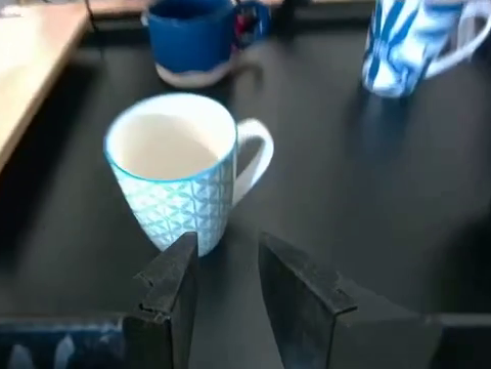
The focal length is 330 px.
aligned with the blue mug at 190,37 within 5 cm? Nope
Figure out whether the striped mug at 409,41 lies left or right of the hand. Right
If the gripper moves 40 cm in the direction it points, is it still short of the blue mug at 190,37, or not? Nope
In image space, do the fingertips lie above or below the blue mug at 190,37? Below
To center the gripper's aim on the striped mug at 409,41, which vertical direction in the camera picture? Up
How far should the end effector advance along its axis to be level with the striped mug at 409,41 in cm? Approximately 26.9 cm
